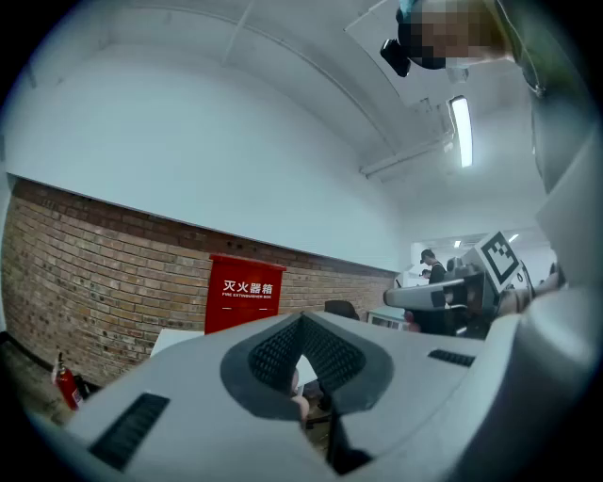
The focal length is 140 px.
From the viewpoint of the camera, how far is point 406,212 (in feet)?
8.847

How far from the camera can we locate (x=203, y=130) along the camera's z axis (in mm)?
732

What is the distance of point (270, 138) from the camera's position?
1058 mm

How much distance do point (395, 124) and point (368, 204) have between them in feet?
3.943

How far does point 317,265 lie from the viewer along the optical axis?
1402mm

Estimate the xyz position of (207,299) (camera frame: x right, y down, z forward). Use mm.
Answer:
(-373, 234, 504)

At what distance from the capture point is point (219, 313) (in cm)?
52.1

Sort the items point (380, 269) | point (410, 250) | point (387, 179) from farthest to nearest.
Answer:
point (410, 250) > point (387, 179) > point (380, 269)

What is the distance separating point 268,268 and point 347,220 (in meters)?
1.168

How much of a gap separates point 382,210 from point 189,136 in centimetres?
258.1

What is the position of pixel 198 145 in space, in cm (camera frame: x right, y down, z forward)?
(-66.6, -64.4, 72.0)

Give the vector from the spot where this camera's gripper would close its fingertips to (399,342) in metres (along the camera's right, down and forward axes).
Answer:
(0.038, -0.008, -0.060)

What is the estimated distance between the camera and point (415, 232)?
2534 mm

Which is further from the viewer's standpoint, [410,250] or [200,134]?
[410,250]

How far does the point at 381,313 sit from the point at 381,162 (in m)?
2.187

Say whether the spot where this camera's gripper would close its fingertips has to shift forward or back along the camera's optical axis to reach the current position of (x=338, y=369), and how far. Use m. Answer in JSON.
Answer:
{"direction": "back", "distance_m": 0.049}

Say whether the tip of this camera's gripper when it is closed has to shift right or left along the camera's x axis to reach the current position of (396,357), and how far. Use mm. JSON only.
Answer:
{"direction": "right", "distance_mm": 30}

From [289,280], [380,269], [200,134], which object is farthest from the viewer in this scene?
[380,269]

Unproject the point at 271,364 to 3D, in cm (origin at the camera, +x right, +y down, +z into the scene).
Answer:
(-1.5, 6.9, 6.5)

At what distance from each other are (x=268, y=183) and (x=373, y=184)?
1.882 m

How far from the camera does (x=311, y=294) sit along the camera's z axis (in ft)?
4.351

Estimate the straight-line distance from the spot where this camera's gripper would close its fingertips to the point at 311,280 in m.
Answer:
1.277

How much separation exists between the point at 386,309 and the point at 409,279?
48.09 inches

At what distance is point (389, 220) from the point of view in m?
2.320

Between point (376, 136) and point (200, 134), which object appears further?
point (376, 136)

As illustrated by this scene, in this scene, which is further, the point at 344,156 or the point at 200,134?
the point at 344,156

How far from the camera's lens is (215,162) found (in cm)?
78.9
